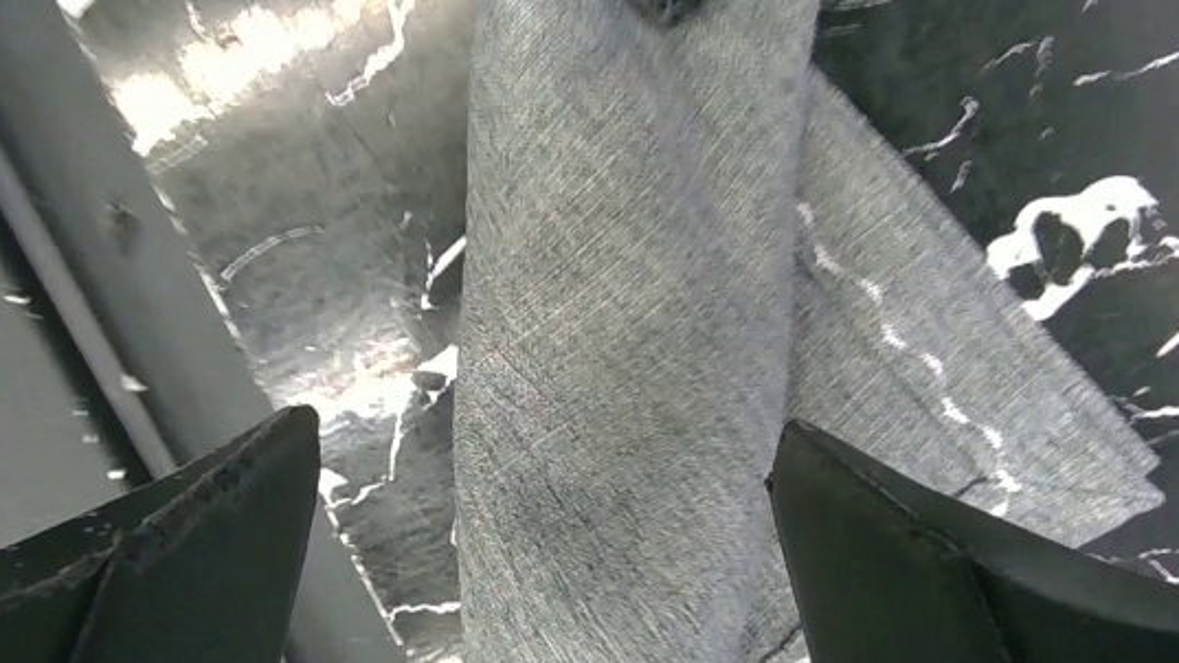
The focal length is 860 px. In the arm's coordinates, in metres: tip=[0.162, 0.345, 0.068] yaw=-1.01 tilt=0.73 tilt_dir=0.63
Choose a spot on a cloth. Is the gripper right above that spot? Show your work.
Cloth: pixel (708, 260)
Spot straight below the gripper: (544, 403)
Offset right in the picture ≈ 0.033 m
Offset up in the picture ≈ 0.028 m
Picture right, in the arm's axes = (cos(yaw), sin(yaw)) = (cos(-1.01), sin(-1.01)) = (0.532, -0.847)
Picture up, in the arm's axes = (-sin(yaw), cos(yaw)) = (0.847, 0.532)
Move = offset right · picture right + offset up · picture up = 0.033 · (0.532, -0.847) + 0.028 · (0.847, 0.532) = (0.041, -0.013) m
New position = tip + move = (0.162, 0.345) + (0.041, -0.013) = (0.203, 0.332) m
Distance to move = √(0.041² + (-0.013)²) = 0.043 m
Lined up (within 0.02 m)? 0.043 ≥ 0.02, so no
